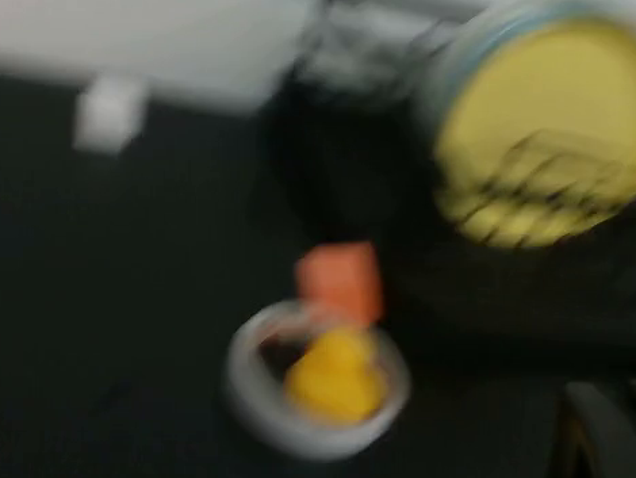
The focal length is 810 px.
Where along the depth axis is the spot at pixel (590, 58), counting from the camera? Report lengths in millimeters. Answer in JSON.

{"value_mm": 589}

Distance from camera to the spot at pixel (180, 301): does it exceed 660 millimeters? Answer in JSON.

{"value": false}

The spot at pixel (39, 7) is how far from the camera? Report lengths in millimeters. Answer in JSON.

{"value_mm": 620}

